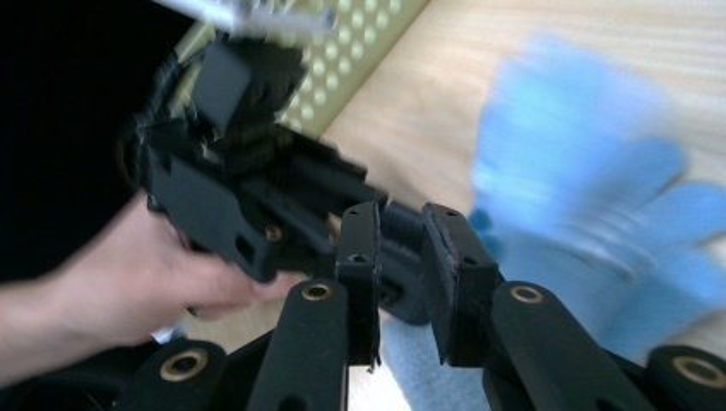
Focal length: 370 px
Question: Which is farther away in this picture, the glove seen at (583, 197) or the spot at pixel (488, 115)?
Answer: The spot at pixel (488, 115)

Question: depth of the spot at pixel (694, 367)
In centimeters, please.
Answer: ~5.3 centimeters

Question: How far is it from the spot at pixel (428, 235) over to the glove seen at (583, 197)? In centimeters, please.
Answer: ~9.3 centimeters

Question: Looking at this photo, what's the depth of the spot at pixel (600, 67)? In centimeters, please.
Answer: ~17.3 centimeters

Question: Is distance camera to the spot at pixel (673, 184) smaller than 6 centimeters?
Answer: No

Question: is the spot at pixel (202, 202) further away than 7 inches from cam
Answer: No

